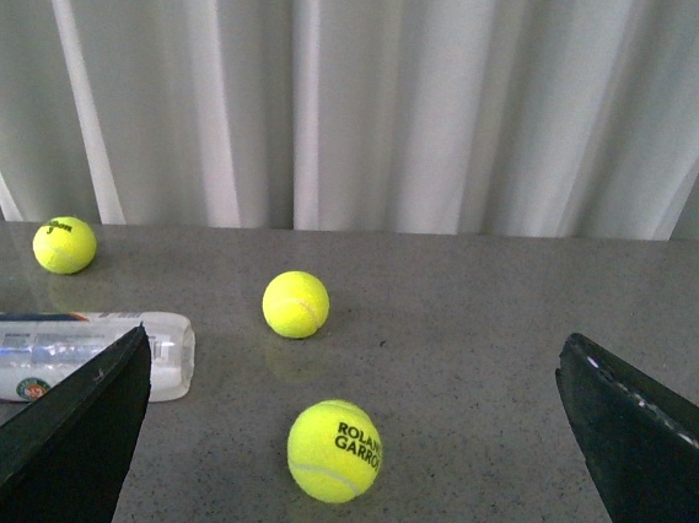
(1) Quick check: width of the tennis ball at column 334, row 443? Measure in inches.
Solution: 2.6 inches
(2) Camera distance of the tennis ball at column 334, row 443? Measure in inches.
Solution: 12.9 inches
